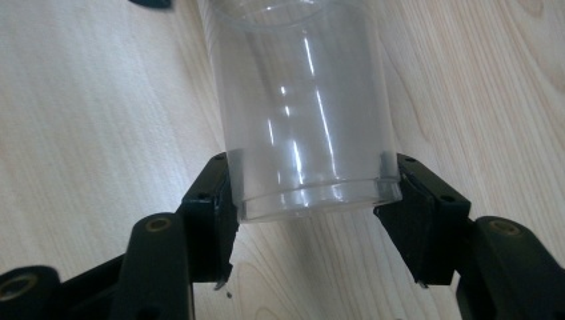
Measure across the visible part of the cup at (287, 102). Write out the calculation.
Real size ≈ 4.8 cm
Edges: (221, 113), (384, 87)
Apparent size = √((384 − 221)² + (113 − 87)²) = 165 px
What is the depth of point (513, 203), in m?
0.181
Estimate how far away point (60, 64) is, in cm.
15.7
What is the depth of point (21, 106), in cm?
15.6
